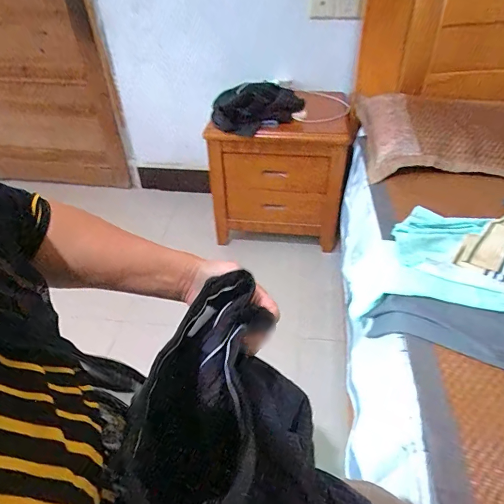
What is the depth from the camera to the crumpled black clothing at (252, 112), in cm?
139.6
